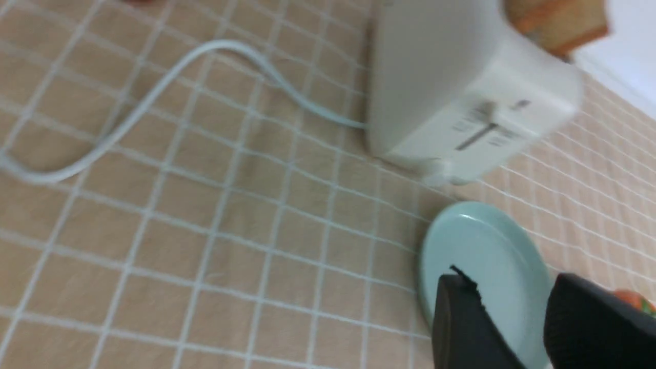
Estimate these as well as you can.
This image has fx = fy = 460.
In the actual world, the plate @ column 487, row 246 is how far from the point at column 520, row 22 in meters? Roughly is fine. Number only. 0.24
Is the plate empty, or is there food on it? The part of the plate in view is empty.
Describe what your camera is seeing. A white toaster with bread sticking out of it stands on a brown checked surface, with its cord trailing off to the left and a pale blue-green plate beside it, partly behind the dark gripper fingers.
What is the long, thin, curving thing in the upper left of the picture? A white power cord
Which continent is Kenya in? Kenya is in Africa.
